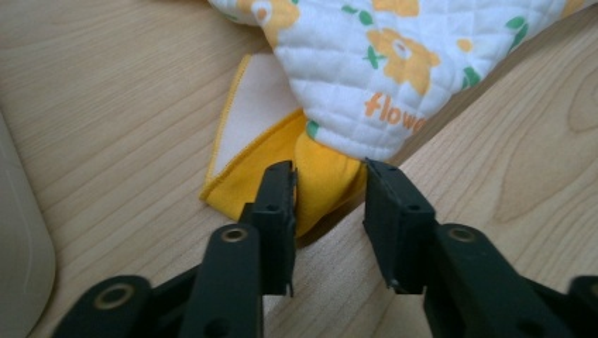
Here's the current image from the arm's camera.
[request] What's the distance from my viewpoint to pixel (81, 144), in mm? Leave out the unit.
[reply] 134
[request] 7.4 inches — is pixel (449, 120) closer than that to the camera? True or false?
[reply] True
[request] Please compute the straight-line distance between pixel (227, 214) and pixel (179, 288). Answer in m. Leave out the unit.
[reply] 0.042
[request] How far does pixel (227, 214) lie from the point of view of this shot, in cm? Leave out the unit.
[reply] 10.6
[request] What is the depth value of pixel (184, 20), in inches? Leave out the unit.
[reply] 6.6
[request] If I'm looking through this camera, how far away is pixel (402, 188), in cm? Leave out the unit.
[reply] 7.8
